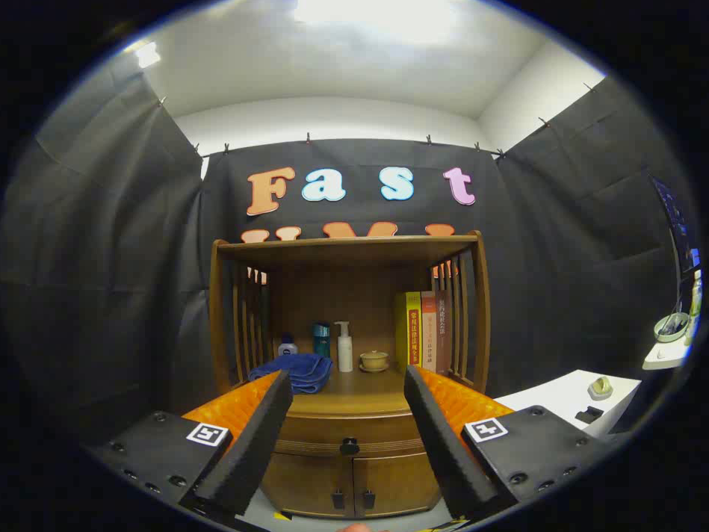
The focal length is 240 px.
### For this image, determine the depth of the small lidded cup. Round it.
Approx. 70 centimeters.

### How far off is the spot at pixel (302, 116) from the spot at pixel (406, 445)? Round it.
Approx. 275 centimeters.

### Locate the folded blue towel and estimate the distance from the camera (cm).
(296, 368), 56 centimeters

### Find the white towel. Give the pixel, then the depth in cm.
No white towel visible.

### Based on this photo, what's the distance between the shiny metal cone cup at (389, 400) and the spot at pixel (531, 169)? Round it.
Shiny metal cone cup not visible.

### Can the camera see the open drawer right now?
Nope.

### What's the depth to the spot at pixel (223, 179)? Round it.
Approx. 149 centimeters.

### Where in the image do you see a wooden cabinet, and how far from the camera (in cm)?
(350, 415), 41 centimeters

